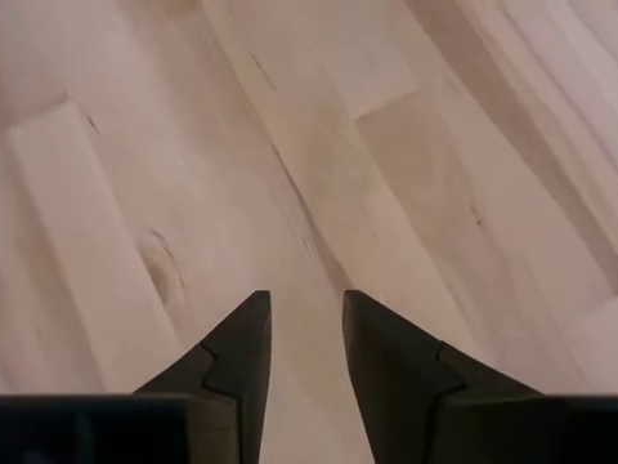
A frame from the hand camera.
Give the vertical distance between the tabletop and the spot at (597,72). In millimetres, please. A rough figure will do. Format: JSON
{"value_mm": 0}
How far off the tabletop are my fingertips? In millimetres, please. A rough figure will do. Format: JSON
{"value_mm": 114}
